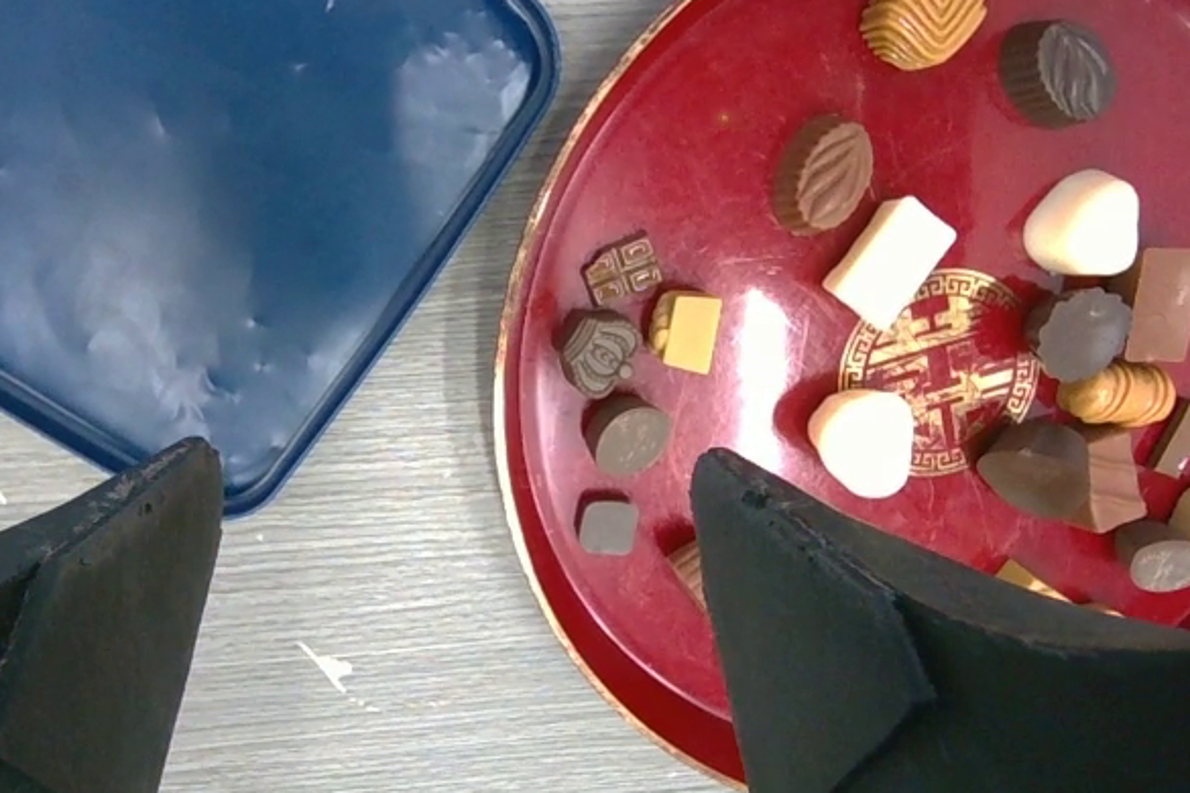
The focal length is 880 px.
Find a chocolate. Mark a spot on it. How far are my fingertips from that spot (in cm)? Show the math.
Where the fingertips would meet: at (452, 467), depth ≈ 14.9 cm
Chocolate: at (1058, 72), depth ≈ 25.9 cm
Ahead = object depth − fingertip depth = 25.9 − 14.9 = 11.0 cm
Right of the fingertips ≈ 17.8 cm
Down from the fingertips ≈ -10.4 cm
Straight-line distance = √(ahead² + right² + down²) = √(11.0² + 17.8² + (-10.4)²) = 23.4 cm
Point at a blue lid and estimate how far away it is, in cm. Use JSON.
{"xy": [129, 110], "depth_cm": 25.4}
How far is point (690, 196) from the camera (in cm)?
27.1
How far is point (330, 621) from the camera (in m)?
0.296
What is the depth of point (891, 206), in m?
0.265
